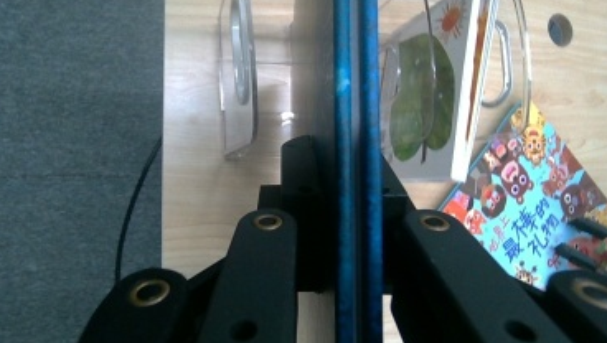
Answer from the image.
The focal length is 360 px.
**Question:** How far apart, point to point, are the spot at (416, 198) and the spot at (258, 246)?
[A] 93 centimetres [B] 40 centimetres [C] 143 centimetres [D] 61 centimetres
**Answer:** [B]

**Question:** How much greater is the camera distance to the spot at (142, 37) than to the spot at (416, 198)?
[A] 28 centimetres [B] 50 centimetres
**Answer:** [B]

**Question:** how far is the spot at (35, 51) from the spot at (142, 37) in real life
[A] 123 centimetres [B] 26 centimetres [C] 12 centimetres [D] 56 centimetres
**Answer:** [B]

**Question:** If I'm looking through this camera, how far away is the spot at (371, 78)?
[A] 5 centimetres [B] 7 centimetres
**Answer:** [B]

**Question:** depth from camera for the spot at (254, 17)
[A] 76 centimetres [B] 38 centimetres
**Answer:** [B]

